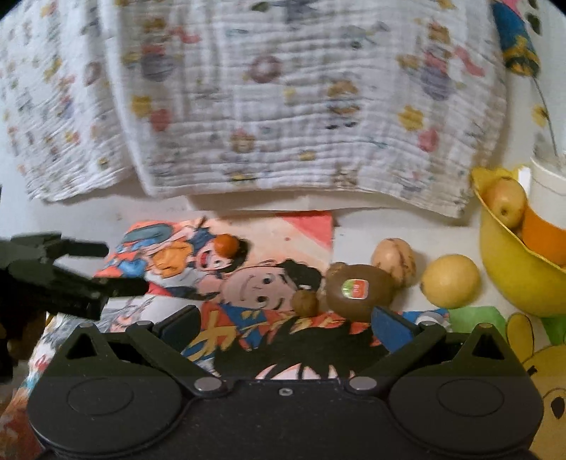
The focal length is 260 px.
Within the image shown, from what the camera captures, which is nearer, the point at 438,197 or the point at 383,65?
the point at 383,65

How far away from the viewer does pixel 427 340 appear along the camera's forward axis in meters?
0.072

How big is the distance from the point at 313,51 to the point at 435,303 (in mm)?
283

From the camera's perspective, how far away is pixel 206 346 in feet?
0.805

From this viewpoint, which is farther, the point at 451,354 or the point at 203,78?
the point at 203,78

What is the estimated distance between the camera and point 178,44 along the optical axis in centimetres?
21.7

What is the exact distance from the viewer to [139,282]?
7.90 inches

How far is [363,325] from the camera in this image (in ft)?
0.787

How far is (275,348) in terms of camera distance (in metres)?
0.237

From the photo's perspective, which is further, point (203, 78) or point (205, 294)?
point (205, 294)

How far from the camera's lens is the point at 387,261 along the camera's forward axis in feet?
0.821

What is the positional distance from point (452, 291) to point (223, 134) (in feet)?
0.981

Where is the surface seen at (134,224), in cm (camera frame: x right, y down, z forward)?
(-29.0, -3.7, 44.8)

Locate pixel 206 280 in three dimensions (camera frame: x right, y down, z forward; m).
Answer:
(-0.101, 0.046, 0.325)

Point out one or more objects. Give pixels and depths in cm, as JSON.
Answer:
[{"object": "yellow fruit", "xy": [450, 280], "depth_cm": 21.2}, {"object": "tan fruit", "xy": [394, 260], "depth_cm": 24.6}, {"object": "printed white cloth", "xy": [283, 106], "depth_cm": 26.2}, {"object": "sticker", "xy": [357, 290], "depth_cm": 22.1}, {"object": "yellow bowl", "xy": [509, 280], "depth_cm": 19.1}]

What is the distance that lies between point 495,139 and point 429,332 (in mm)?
288

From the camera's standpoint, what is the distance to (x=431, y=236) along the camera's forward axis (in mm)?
318

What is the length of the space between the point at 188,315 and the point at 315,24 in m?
0.277
